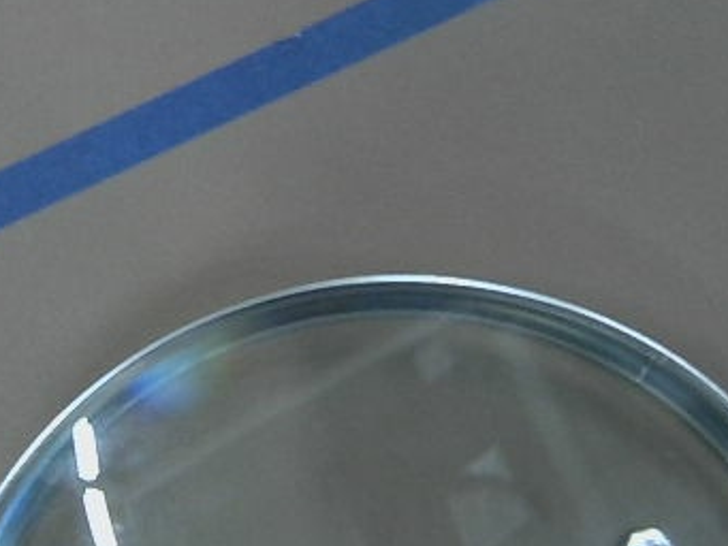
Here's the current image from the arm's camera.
3D dist the point at [547, 227] to the point at [173, 62] (centimetres): 7.8
3D dist the point at [323, 20] to the point at [656, 154] (centimetres): 6.9
3D dist the point at [67, 306] to the point at [304, 41] (centimetres): 6.8
